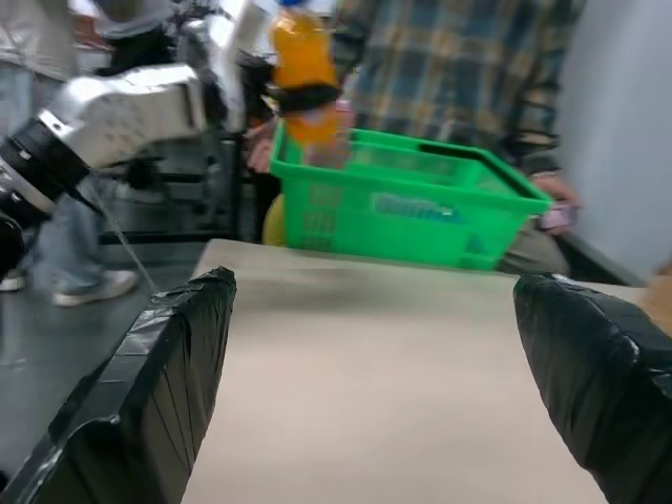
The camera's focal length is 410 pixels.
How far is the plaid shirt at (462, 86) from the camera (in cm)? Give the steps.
Real size ≈ 45.9 cm
Edges: (356, 86), (558, 86)
Size in pixels = 558 - 356 = 202 px
Depth = focal length · real size / size in pixels = 410 · 45.9 / 202 = 93.2 cm
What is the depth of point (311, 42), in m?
0.35
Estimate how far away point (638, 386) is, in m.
0.06
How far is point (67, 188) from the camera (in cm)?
34.1
